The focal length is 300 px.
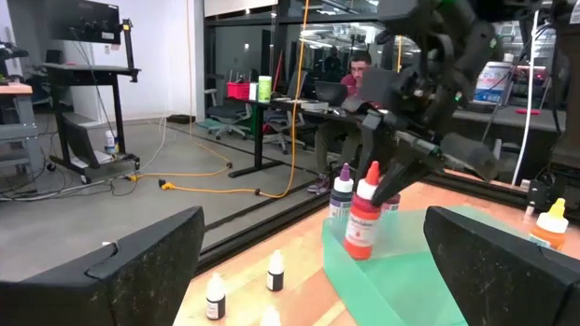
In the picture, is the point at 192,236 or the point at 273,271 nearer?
the point at 192,236

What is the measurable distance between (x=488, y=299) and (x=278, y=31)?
4.007m

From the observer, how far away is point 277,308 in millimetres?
320

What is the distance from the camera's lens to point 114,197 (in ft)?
7.882

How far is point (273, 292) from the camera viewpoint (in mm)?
343

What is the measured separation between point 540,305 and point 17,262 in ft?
7.202

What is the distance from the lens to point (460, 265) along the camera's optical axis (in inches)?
3.43

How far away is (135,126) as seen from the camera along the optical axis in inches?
164.89

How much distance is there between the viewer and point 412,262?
41.1 centimetres

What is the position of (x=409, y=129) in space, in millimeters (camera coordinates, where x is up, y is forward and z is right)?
(36, 320, 127)

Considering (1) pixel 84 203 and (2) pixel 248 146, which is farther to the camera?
(2) pixel 248 146

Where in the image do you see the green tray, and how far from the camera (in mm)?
(400, 278), 375 mm

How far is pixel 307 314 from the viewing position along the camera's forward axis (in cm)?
31.5

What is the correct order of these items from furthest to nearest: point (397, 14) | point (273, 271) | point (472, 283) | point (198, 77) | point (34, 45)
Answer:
point (198, 77) → point (34, 45) → point (273, 271) → point (397, 14) → point (472, 283)

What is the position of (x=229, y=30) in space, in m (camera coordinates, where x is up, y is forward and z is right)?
(1.846, 4.228, -0.846)

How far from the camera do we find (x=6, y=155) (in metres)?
2.325

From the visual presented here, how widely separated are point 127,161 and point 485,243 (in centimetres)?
339.9

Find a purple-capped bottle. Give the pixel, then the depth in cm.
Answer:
(341, 195), 44.5 cm

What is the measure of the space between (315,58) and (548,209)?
3407 millimetres
